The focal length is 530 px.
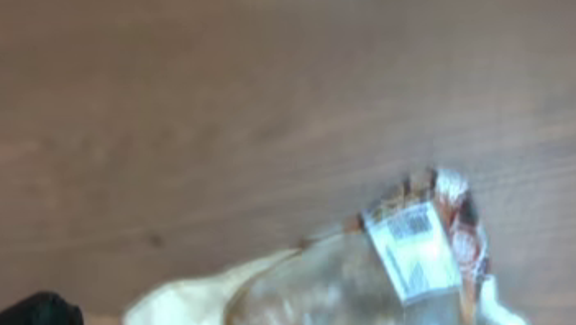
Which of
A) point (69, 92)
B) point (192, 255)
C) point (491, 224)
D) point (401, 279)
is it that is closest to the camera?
point (401, 279)

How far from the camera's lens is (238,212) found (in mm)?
373

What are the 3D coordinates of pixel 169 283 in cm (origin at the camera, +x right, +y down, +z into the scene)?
(-7.8, 8.1, 36.9)

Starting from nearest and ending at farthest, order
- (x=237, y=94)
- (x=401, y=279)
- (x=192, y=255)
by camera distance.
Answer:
(x=401, y=279)
(x=192, y=255)
(x=237, y=94)

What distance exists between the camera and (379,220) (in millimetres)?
304

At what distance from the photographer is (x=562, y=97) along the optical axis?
347 mm

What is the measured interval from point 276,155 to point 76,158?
15.2 cm

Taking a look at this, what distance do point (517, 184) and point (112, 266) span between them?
0.280m

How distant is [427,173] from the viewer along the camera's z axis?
35.3cm

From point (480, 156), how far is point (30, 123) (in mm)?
337

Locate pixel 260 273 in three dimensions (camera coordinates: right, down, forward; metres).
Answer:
(-0.017, 0.071, 0.351)

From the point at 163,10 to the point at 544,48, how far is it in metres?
0.291

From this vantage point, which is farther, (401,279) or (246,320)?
(246,320)

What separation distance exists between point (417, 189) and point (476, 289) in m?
0.081

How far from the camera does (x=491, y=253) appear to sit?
1.090ft

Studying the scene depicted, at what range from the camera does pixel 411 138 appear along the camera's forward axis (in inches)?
14.23

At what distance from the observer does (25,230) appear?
1.320ft

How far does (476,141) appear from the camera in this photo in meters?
0.352

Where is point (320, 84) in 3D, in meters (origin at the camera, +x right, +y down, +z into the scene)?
(0.024, -0.057, 0.386)

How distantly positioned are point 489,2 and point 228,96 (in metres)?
0.204

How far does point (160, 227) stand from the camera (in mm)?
382

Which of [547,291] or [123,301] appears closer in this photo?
[547,291]
